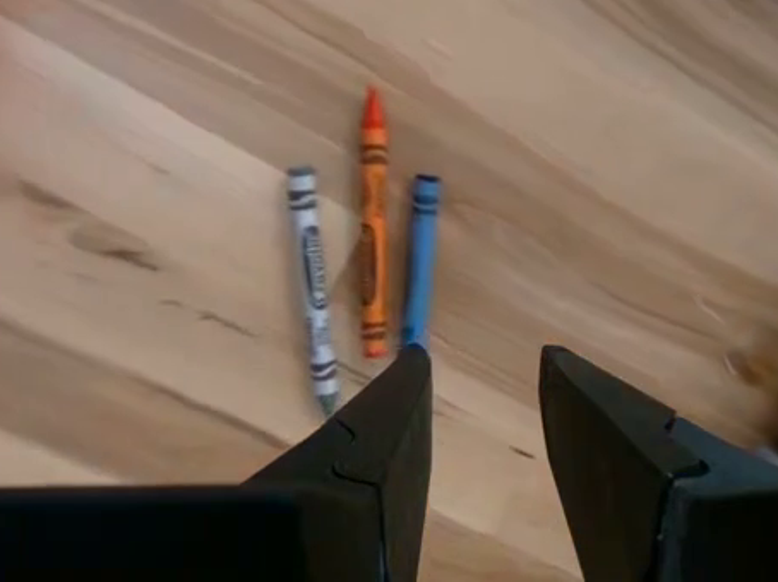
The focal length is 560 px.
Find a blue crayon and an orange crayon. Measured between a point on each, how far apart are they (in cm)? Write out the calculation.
Blue crayon: at (427, 185), depth ≈ 19.1 cm
Orange crayon: at (374, 134), depth ≈ 18.5 cm
Gap across the image ≈ 2.4 cm
Depth gap = 19.1 - 18.5 = 0.6 cm
Distance = √(gap across the image² + depth gap²) = √(2.4² + 0.6²) = 2.5 cm
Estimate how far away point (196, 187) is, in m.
0.188
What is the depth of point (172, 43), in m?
0.179
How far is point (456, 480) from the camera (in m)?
0.217
